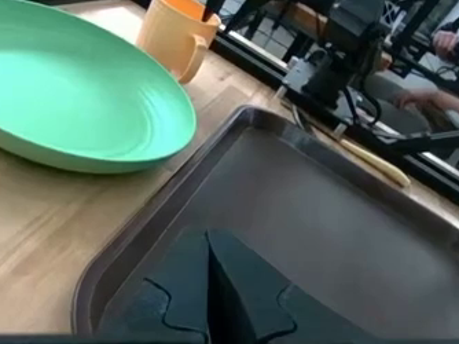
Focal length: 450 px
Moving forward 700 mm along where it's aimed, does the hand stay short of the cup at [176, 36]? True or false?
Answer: False
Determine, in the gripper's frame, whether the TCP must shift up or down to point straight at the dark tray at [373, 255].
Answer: Down
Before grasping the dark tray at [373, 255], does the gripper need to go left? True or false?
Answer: False
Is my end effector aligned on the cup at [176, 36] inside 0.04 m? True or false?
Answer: True
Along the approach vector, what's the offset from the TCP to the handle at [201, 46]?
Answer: 42.4 cm
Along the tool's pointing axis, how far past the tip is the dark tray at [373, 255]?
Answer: 30.5 cm
